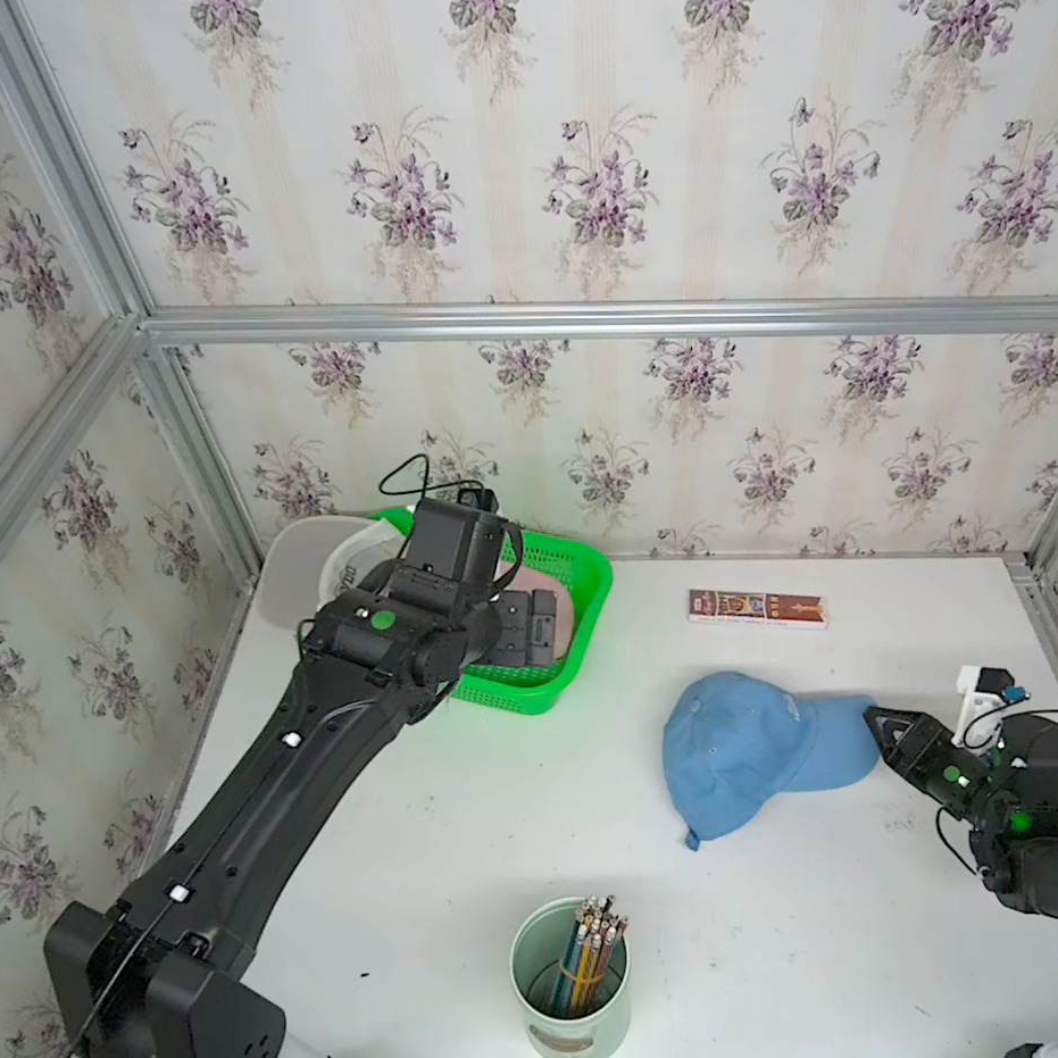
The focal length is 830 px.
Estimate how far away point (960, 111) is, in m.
0.839
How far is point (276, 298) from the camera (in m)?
0.964
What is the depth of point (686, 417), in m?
1.106
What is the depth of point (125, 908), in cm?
42.0
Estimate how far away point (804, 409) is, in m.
1.092
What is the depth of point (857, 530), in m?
1.238
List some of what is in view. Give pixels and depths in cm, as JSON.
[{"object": "green pencil cup", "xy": [581, 1042], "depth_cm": 72.6}, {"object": "coloured pencils bundle", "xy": [600, 925], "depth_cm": 69.9}]
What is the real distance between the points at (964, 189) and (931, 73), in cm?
12.4
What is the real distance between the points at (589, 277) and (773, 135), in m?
0.244
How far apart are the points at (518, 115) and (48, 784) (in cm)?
81.9
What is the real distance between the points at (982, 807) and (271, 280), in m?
0.946
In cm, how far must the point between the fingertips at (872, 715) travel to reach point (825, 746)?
6.2
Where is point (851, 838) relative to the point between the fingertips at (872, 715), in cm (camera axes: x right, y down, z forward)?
-2.2, 13.6, 0.1
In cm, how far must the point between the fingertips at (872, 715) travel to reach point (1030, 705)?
16.2
